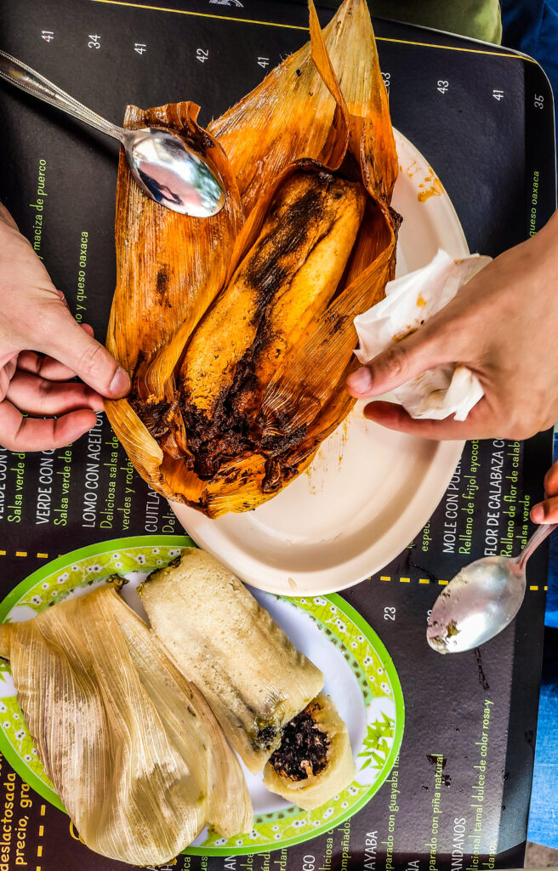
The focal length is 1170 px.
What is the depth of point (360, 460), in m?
0.65
